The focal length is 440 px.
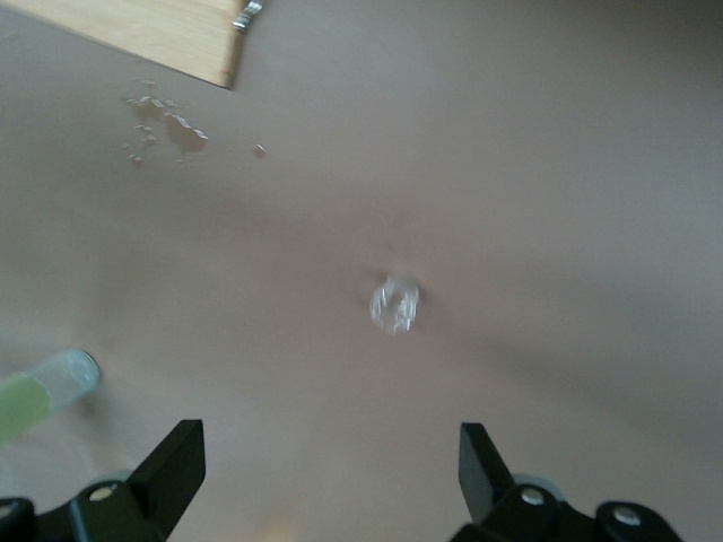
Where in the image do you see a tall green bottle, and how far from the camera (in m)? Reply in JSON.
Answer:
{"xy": [46, 390], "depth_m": 0.589}

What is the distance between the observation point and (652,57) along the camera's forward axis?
1.303 ft

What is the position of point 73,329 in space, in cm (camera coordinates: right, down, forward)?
(-44.1, 8.5, 65.9)

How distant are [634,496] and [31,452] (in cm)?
94.0

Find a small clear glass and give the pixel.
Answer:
(394, 304)

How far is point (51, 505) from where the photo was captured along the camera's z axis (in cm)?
78.7

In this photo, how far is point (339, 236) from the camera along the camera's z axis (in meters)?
0.52

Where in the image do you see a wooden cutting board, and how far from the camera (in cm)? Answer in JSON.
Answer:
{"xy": [148, 29], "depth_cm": 48.5}

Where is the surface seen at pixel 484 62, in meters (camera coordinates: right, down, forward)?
(0.119, -0.209, 0.431)

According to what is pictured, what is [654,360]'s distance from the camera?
0.47m

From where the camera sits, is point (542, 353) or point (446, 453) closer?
point (542, 353)

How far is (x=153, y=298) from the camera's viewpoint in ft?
1.99

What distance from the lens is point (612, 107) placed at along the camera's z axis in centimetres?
41.5

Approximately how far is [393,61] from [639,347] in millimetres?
403

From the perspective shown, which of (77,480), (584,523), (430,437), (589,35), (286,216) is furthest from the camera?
(77,480)

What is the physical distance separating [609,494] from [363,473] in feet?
1.01

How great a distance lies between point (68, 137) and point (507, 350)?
2.035 ft

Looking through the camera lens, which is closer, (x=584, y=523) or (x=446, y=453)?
(x=584, y=523)

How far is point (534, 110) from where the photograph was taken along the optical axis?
0.43 meters

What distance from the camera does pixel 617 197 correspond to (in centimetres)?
43.5
